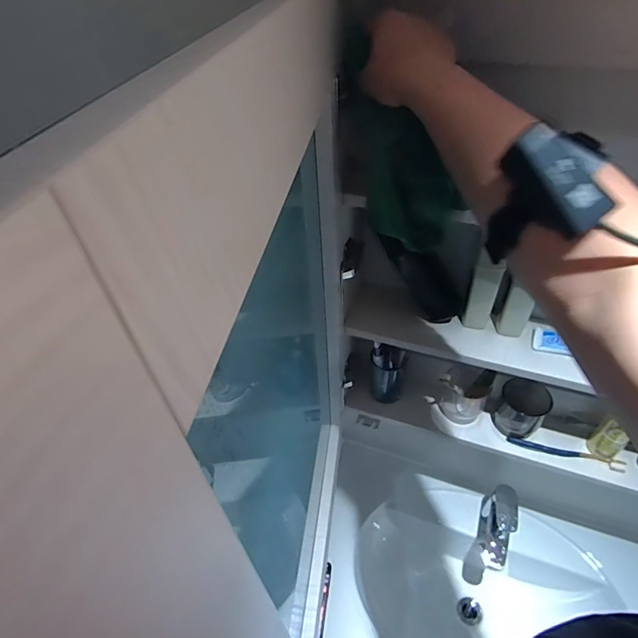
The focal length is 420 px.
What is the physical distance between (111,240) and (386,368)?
0.700m

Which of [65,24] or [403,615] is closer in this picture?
[65,24]

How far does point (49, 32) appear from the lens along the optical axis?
293mm

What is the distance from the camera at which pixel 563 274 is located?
0.920 feet

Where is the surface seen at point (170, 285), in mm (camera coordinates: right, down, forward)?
(-40, -9, 111)

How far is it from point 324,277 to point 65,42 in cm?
32.2

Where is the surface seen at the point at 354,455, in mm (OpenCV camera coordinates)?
(97, 370, 1124)

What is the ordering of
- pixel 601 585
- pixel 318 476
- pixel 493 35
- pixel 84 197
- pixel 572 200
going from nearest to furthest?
pixel 84 197 → pixel 572 200 → pixel 493 35 → pixel 318 476 → pixel 601 585

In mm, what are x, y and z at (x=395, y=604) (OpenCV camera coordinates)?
(184, 690, 1002)

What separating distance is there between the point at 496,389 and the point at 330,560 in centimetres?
54.6

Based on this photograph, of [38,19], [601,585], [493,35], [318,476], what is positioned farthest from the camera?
[601,585]

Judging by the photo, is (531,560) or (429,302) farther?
(531,560)

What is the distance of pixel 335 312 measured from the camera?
1.847ft

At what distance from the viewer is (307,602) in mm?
549

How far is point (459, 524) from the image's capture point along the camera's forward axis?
1018 mm

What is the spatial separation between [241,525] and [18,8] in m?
0.999

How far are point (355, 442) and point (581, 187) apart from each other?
984 mm

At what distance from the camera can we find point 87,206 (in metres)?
0.078

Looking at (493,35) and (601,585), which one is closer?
(493,35)

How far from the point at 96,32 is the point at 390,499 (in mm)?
1115

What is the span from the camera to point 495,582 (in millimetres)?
1026

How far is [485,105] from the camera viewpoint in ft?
1.017

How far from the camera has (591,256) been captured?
0.260 meters
